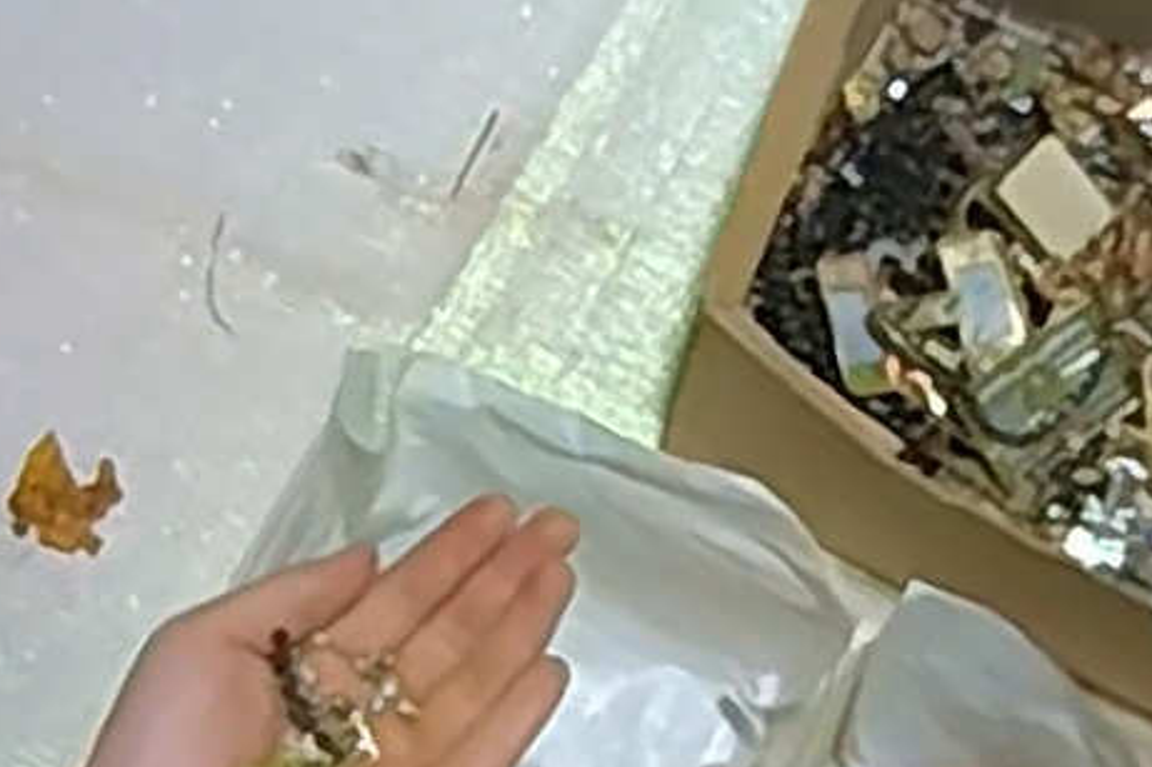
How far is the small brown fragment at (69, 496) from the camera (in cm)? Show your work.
Edges: (58, 437), (15, 536)
Real size ≈ 3.5 cm
Size in the image = √((58 − 15)² + (536 − 437)²) = 108 px
Focal length ≈ 1920 px
Depth = focal length × real size ÷ size in the image = 1920 × 3.5 ÷ 108 = 62.2 cm
